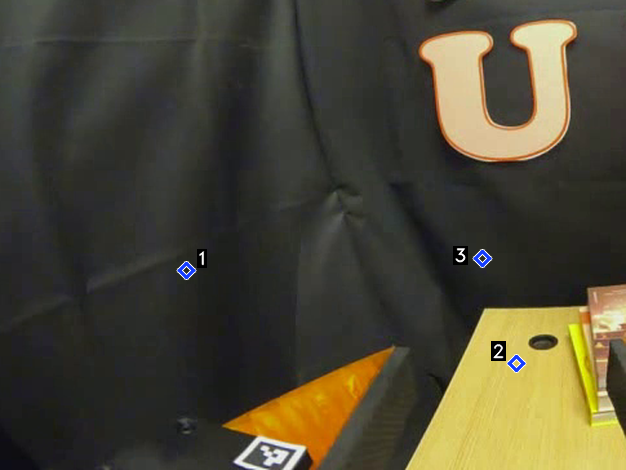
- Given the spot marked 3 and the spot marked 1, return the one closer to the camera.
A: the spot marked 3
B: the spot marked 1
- B
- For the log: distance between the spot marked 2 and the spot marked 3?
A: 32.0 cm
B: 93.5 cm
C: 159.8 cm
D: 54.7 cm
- A
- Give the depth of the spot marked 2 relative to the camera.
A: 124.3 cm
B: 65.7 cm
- B
